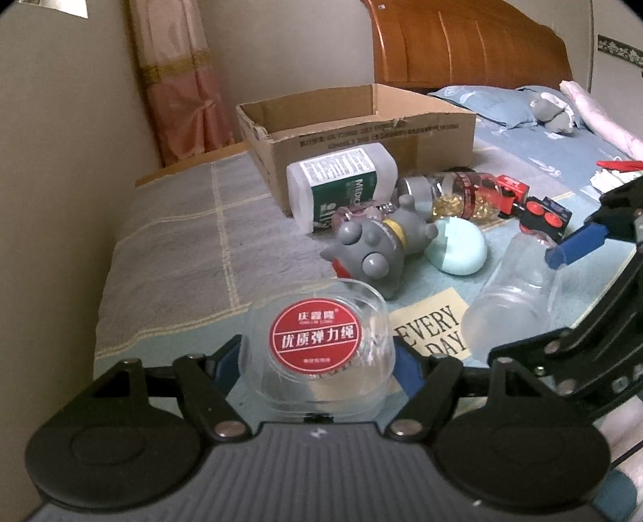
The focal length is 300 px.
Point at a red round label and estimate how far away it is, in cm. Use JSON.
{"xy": [316, 336], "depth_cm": 13.1}
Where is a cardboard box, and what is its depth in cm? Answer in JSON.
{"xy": [427, 133], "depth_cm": 27.8}
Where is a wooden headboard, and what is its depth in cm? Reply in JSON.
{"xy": [427, 44], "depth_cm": 97.8}
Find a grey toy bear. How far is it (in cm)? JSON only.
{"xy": [369, 251], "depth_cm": 18.5}
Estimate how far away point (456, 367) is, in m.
0.088
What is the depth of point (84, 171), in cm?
32.2
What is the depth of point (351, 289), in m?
0.146
